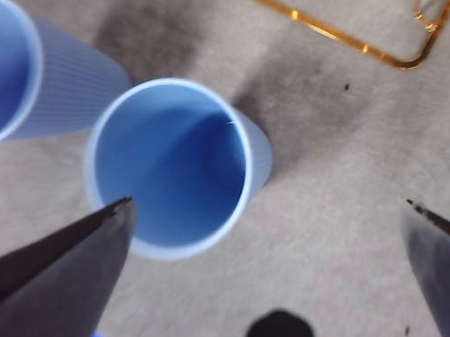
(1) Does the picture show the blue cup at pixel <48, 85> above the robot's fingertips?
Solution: Yes.
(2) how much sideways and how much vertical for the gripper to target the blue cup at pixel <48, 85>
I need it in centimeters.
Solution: Left: 12.2 centimeters; up: 1.6 centimeters.
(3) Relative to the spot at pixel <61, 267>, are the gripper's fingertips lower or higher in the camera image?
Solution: Higher.
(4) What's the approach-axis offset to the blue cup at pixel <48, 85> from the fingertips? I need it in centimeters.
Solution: 9.8 centimeters.
